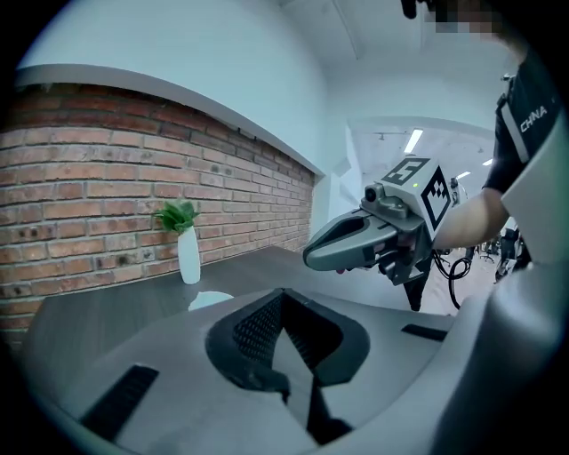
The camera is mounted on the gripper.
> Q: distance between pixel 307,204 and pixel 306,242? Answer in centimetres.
Around 41 cm, point to point.
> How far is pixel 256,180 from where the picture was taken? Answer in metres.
Estimated at 0.76 m.
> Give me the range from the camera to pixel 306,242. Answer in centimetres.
Roughly 147 cm from the viewpoint.
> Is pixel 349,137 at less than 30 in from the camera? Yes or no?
no
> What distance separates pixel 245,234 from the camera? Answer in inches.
Depth: 30 in.
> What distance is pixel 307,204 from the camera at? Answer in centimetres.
I'd estimate 137 cm.
